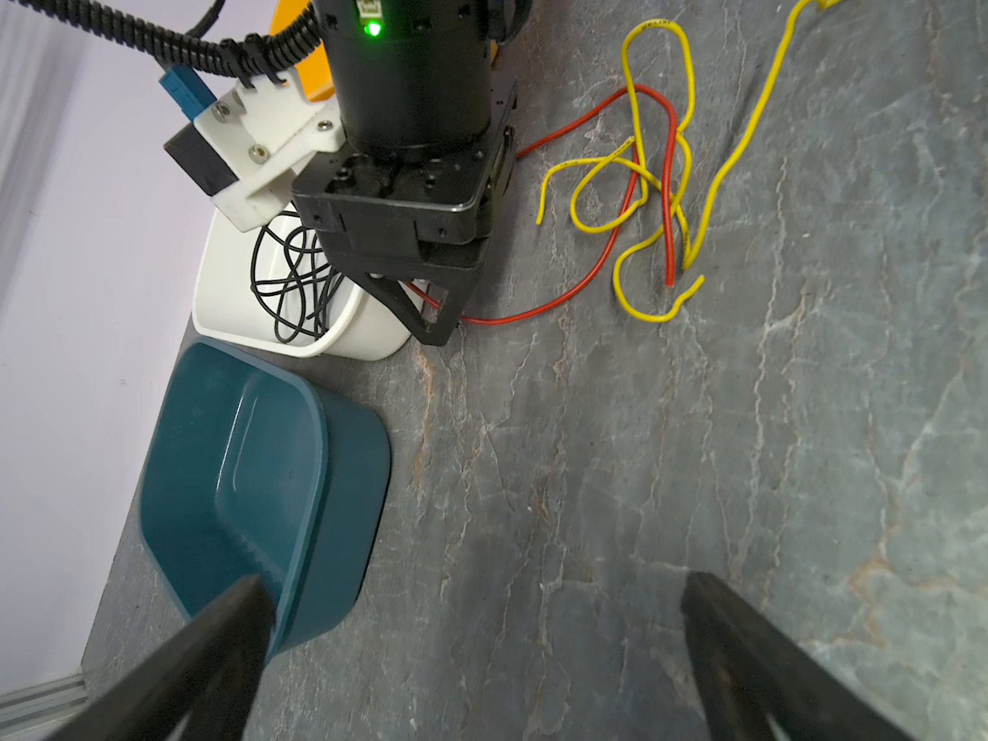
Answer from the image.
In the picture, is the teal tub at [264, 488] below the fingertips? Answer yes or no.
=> no
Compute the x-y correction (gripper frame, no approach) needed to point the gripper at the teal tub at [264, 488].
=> left by 17.2 cm, down by 16.3 cm
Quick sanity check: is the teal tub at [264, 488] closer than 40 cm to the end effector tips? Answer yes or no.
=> yes
